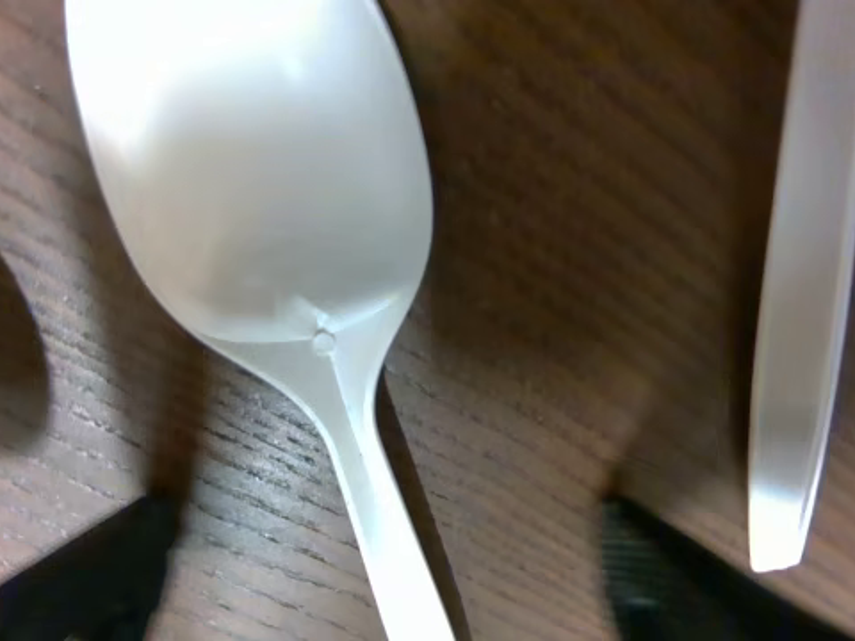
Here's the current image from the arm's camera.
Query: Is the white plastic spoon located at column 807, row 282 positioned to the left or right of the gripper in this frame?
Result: Right, I think.
